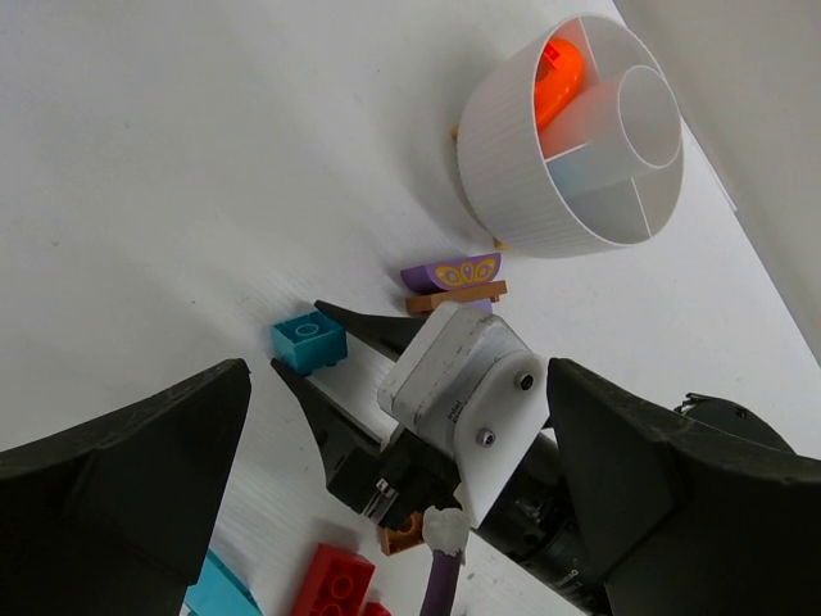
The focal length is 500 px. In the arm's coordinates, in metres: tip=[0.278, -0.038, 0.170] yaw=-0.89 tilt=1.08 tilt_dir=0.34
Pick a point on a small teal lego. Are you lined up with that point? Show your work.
Small teal lego: at (309, 340)
Where the gripper would land if lowered vertically: (387, 369)
Gap right in the image ≈ 0.022 m, after correcting for the viewing angle (in raw pixels, the point is left of the landing spot)
Gap up in the image ≈ 0.014 m
Image right, in the arm's axes = (cos(yaw), sin(yaw)) = (cos(-0.89), sin(-0.89)) = (0.629, -0.777)
Image up, in the arm's axes = (-sin(yaw), cos(yaw)) = (0.777, 0.629)
Move = gap right · image right + gap up · image up = 0.022 · (0.629, -0.777) + 0.014 · (0.777, 0.629) = (0.025, -0.008) m
Goal = tip + move = (0.278, -0.038) + (0.025, -0.008) = (0.303, -0.046) m
Length of the move = √(0.025² + (-0.008)²) = 0.026 m
Lined up (within 0.02 m)? 0.026 ≥ 0.02, so no
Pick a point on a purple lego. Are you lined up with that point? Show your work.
Purple lego: at (466, 272)
Where the gripper would land if lowered vertically: (387, 369)
Gap right in the image ≈ 0.128 m
Gap up in the image ≈ 0.060 m
Image right, in the arm's axes = (cos(yaw), sin(yaw)) = (cos(-0.89), sin(-0.89)) = (0.629, -0.777)
Image up, in the arm's axes = (-sin(yaw), cos(yaw)) = (0.777, 0.629)
Move = gap right · image right + gap up · image up = 0.128 · (0.629, -0.777) + 0.060 · (0.777, 0.629) = (0.127, -0.062) m
Goal = tip + move = (0.278, -0.038) + (0.127, -0.062) = (0.405, -0.100) m
Length of the move = √(0.127² + (-0.062)²) = 0.141 m
Lined up (within 0.02 m)? 0.141 ≥ 0.02, so no
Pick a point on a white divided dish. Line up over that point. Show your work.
White divided dish: at (594, 185)
Where the gripper would land if lowered vertically: (387, 369)
Gap right in the image ≈ 0.196 m
Gap up in the image ≈ 0.117 m
Image right, in the arm's axes = (cos(yaw), sin(yaw)) = (cos(-0.89), sin(-0.89)) = (0.629, -0.777)
Image up, in the arm's axes = (-sin(yaw), cos(yaw)) = (0.777, 0.629)
Move = gap right · image right + gap up · image up = 0.196 · (0.629, -0.777) + 0.117 · (0.777, 0.629) = (0.214, -0.079) m
Goal = tip + move = (0.278, -0.038) + (0.214, -0.079) = (0.492, -0.117) m
Length of the move = √(0.214² + (-0.079)²) = 0.228 m
Lined up before moving (within 0.02 m)? 0.228 ≥ 0.02, so no
